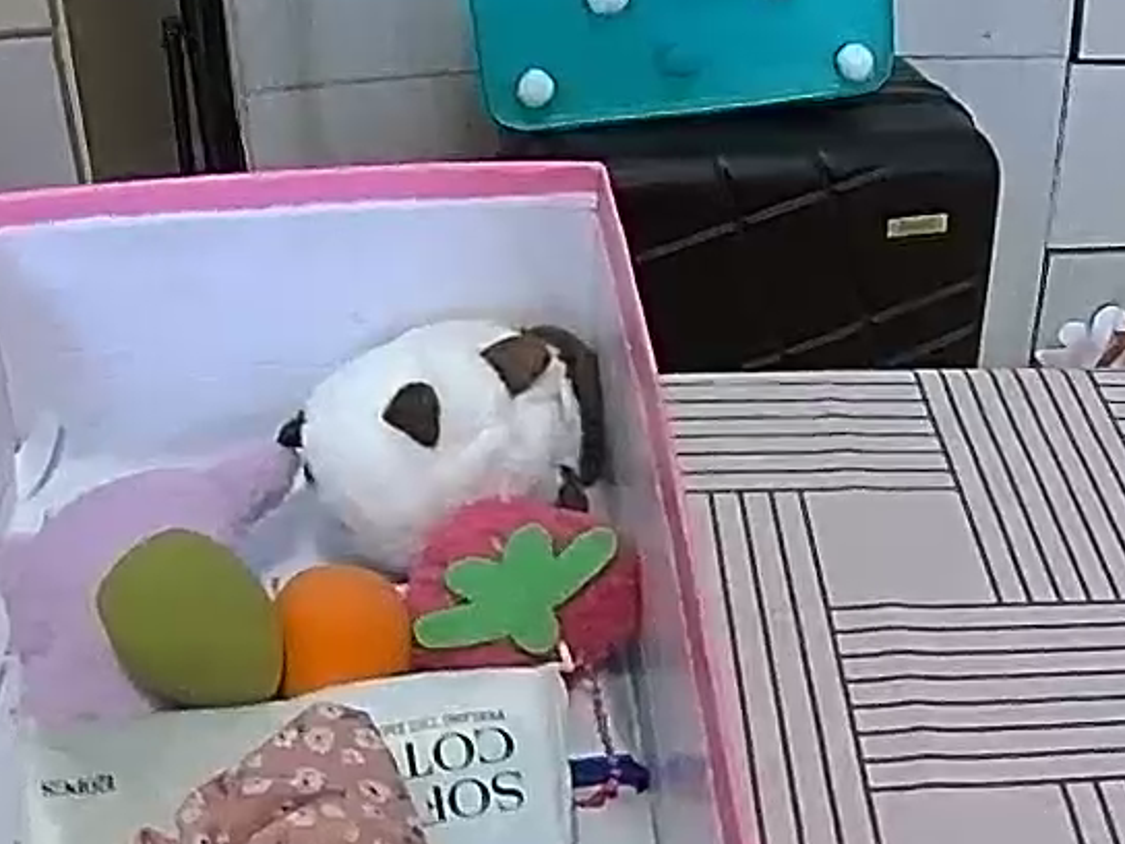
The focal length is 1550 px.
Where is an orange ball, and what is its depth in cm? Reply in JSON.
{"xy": [342, 629], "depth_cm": 38.5}
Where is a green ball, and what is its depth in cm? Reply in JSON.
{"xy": [187, 619], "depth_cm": 36.9}
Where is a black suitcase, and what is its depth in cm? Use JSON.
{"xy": [817, 232], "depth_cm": 105.3}
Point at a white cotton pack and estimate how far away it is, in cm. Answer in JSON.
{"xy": [497, 801], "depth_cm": 35.1}
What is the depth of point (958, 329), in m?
1.122
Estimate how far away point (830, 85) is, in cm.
104.7
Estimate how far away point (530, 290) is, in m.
0.478
